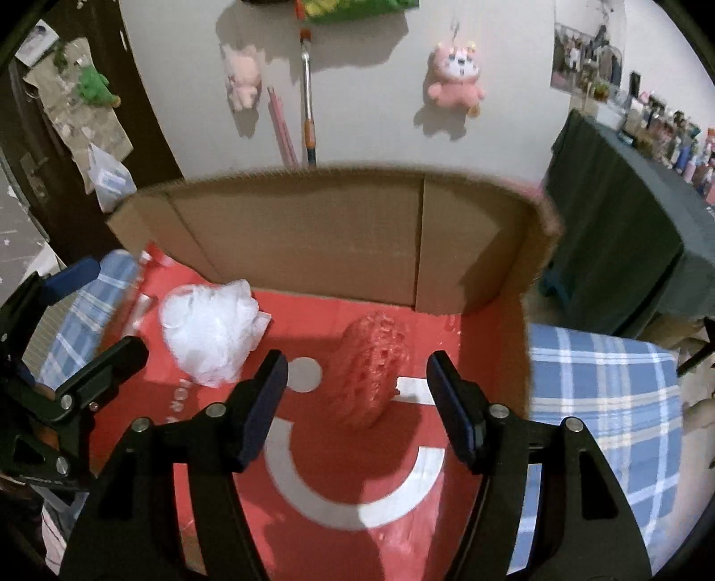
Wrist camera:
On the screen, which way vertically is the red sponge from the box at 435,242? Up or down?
down
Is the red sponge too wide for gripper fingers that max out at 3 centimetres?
yes
